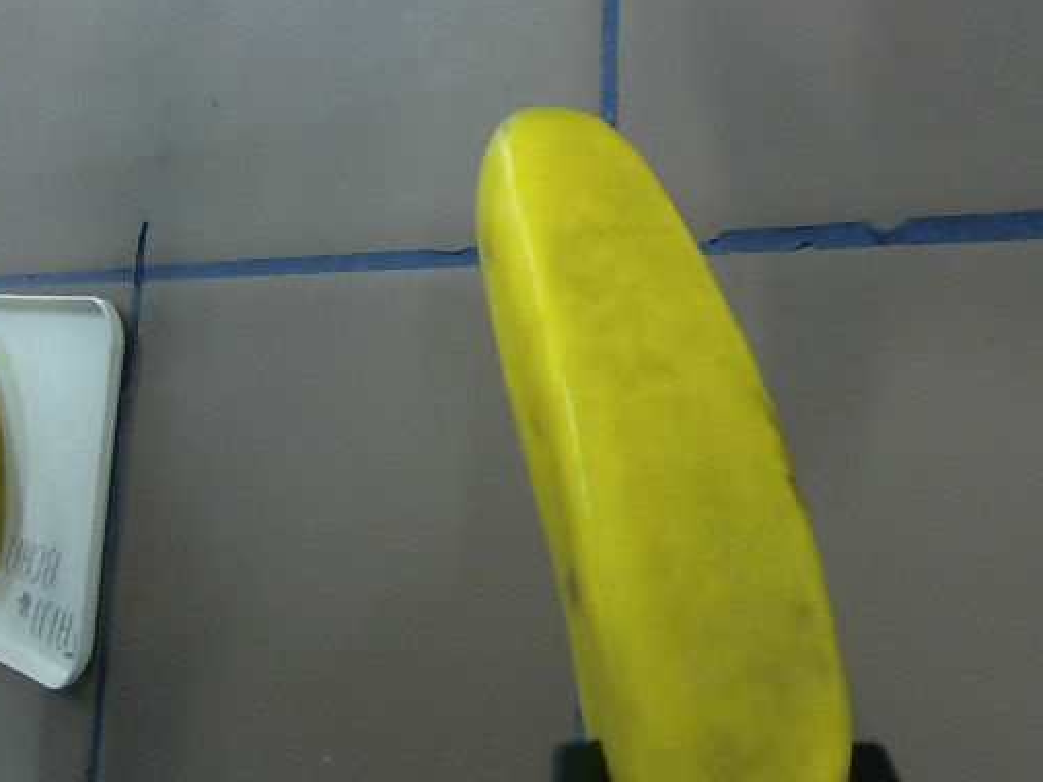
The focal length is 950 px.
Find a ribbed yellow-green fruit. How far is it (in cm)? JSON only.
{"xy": [702, 632], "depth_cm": 12.3}
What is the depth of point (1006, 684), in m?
0.318
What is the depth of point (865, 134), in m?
0.367
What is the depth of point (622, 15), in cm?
44.1
